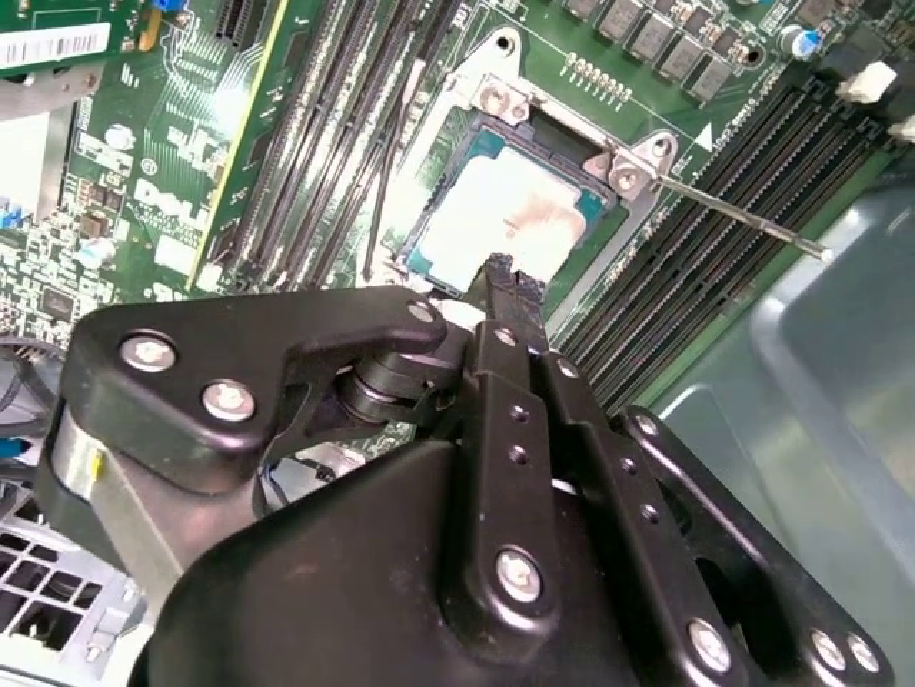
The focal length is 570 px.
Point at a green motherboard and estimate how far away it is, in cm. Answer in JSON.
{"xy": [288, 118], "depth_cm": 16.9}
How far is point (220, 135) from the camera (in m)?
0.177
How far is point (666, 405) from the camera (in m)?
0.219
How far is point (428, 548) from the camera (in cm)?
6.8
